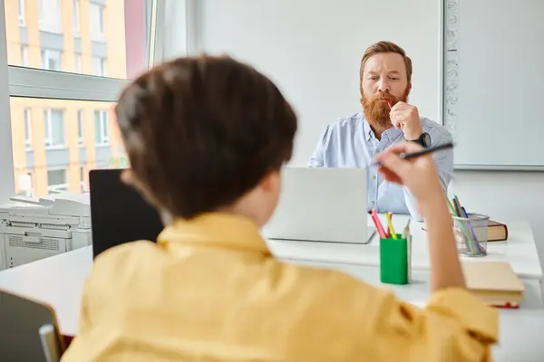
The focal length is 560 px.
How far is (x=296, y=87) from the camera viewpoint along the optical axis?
341cm

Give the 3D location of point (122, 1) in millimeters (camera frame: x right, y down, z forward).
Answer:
(-880, -1062, 3295)

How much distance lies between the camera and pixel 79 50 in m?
2.91

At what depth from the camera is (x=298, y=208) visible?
177 cm

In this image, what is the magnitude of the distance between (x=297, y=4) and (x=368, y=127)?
1046mm

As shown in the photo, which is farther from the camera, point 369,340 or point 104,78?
point 104,78

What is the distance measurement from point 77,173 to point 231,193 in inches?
94.8

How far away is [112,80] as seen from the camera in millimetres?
3160

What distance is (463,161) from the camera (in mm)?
3047

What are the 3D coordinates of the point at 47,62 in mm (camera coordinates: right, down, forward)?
(-1076, -567, 2678)

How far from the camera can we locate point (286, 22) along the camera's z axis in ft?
11.2

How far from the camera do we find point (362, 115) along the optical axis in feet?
9.43

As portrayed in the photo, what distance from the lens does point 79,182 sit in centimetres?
292

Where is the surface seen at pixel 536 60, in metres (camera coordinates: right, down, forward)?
(1.37, -0.63, 2.89)

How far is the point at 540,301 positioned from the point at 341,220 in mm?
654

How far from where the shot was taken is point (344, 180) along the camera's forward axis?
66.6 inches

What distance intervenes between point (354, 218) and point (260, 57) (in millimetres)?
1990

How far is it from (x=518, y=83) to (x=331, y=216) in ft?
5.66

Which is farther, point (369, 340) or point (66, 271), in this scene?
point (66, 271)

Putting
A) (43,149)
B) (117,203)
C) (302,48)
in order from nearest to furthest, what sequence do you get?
(117,203) < (43,149) < (302,48)

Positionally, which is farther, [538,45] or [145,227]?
[538,45]

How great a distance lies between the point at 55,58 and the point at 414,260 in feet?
6.74

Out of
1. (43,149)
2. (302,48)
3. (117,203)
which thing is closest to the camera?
(117,203)
